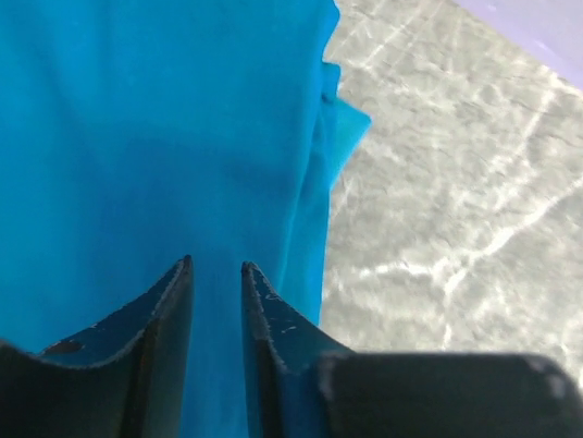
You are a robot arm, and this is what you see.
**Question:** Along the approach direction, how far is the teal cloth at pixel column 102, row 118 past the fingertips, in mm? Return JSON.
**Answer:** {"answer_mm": 57}

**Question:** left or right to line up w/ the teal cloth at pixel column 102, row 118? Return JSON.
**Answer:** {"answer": "left"}

